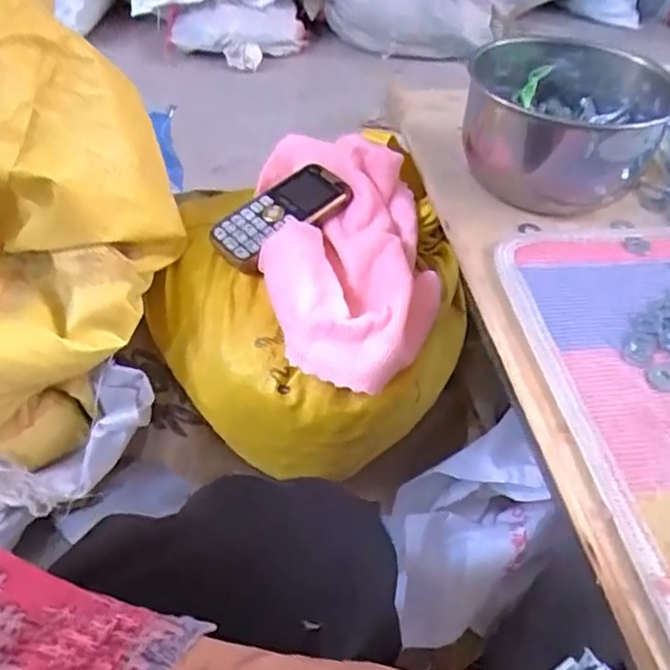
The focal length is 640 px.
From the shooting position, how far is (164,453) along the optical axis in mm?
598

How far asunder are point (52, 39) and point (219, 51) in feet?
4.376

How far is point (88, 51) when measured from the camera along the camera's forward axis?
471mm

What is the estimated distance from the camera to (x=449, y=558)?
60.2cm

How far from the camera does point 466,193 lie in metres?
0.591

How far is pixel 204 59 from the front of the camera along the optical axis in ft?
5.763

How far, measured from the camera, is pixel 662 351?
1.371 feet

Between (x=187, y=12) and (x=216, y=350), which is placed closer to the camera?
(x=216, y=350)

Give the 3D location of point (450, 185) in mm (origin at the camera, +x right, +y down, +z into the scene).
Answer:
(110, -142, 605)

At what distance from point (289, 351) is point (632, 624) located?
29.4cm

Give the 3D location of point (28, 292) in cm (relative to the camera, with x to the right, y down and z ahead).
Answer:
(-24.8, -3.4, 51.5)

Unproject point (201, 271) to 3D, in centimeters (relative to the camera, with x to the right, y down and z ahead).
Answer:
(-11.5, -5.5, 54.9)

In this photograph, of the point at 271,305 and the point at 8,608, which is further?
the point at 271,305

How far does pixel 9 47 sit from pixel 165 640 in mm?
388

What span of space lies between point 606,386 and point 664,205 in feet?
0.851

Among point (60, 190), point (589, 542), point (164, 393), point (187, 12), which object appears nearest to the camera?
point (589, 542)

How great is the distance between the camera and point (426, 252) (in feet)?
2.009

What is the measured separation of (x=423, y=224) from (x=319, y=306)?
16.0 centimetres

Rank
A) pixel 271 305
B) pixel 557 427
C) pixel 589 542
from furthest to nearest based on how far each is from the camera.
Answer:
1. pixel 271 305
2. pixel 557 427
3. pixel 589 542

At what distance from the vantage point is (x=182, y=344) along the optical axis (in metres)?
0.555

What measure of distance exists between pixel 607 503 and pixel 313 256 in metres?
0.291

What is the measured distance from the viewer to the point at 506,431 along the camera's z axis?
1.846ft

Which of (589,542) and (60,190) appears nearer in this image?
(589,542)
